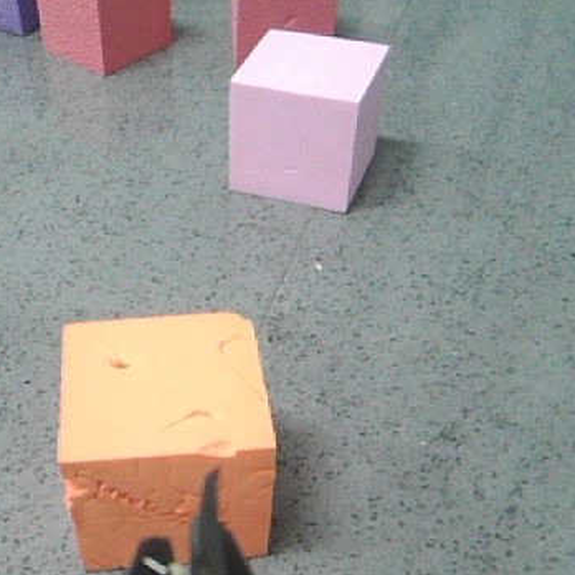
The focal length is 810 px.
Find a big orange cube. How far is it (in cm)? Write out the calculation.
Pixel: (166, 405)
Opposite edges: (59, 448), (273, 432)
Apparent size = √((273 - 59)² + (448 - 432)²) = 215 px
Physical size ≈ 6.2 cm
Distance = focal length · physical size / apparent size = 810 · 6.2 / 215 = 23.4 cm
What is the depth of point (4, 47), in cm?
55.0
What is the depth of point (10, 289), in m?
0.375
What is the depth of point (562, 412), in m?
0.314
